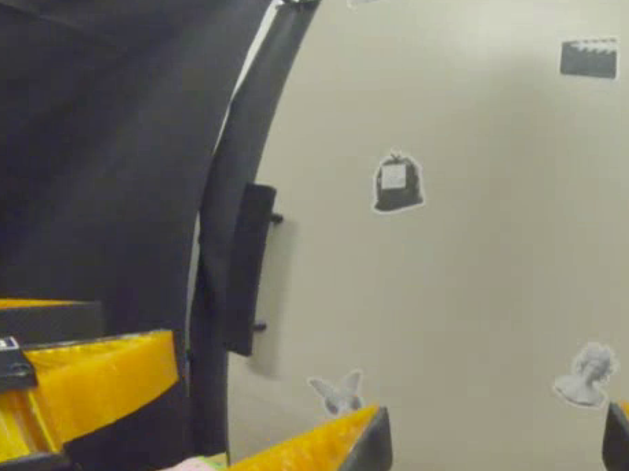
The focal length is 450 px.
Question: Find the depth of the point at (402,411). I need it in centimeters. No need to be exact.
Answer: Approximately 30 centimeters.

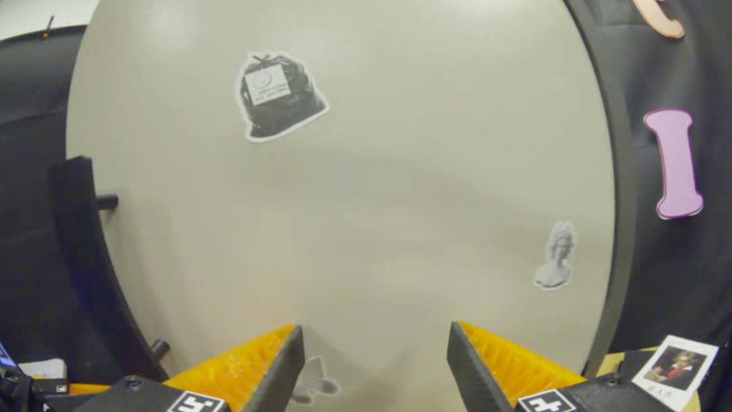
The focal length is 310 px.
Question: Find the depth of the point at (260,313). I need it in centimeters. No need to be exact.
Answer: Approximately 17 centimeters.

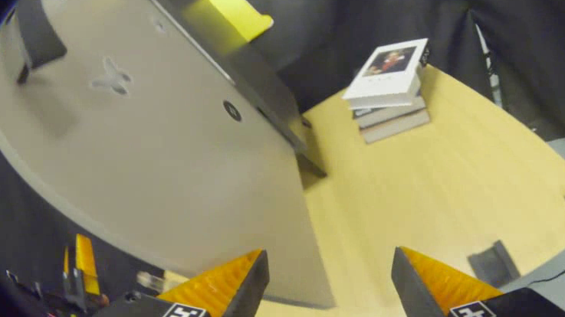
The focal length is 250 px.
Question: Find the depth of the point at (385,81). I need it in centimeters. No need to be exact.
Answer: Approximately 44 centimeters.

